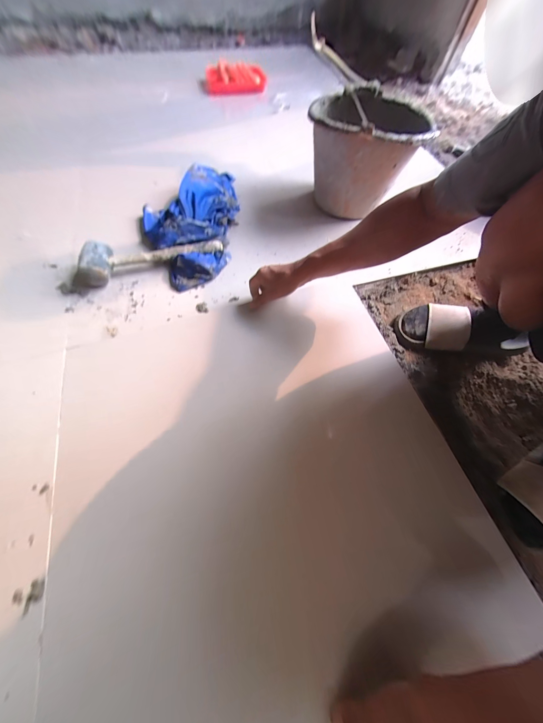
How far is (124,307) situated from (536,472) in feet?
2.678

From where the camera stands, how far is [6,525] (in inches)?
12.80

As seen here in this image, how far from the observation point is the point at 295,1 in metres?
1.236

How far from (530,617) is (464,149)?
1.380 meters

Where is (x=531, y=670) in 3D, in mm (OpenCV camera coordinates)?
(233, 277, 207)

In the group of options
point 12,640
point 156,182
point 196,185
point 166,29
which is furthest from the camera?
point 166,29

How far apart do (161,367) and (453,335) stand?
58.9 cm

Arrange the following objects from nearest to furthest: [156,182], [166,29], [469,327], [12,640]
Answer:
[12,640] → [469,327] → [156,182] → [166,29]

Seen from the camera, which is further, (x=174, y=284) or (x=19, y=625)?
(x=174, y=284)

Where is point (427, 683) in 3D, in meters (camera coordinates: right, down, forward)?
(0.152, 0.314, 0.224)

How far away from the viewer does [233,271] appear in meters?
0.550

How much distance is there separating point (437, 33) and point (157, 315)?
177.5 centimetres

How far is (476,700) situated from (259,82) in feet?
5.549

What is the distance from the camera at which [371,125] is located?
17.98 inches

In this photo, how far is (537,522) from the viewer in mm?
349

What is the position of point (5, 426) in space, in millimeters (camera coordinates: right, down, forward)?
(-439, 107, 380)

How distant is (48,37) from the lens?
1.366 m

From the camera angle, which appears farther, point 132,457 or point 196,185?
point 196,185

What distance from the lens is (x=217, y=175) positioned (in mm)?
649

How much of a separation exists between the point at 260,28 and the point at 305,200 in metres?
1.657

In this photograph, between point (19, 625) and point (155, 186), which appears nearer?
point (19, 625)

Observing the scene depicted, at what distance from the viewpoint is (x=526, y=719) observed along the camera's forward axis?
18.3 cm

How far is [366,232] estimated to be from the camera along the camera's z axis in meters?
0.356
